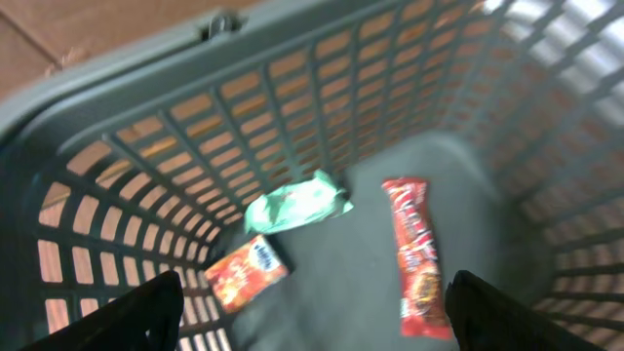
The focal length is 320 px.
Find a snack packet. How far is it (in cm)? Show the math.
Pixel: (250, 269)
Edge pixels: (215, 295), (273, 252)
Apparent span = √((273 − 215)² + (295 − 252)²) = 72 px
True span ≈ 7.5 cm
Depth = focal length × true span ÷ apparent span = 320 × 7.5 ÷ 72 = 33.3 cm
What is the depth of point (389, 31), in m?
0.242
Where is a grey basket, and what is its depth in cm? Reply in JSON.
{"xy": [202, 118], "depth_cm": 22.8}
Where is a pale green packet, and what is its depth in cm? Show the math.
Pixel: (304, 203)
Edge pixels: (244, 216), (341, 188)
Apparent span = √((341 − 244)² + (216 − 188)²) = 101 px
True span ≈ 11.0 cm
Depth = focal length × true span ÷ apparent span = 320 × 11.0 ÷ 101 = 34.9 cm
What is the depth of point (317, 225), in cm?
38.4
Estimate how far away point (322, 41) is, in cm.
22.0
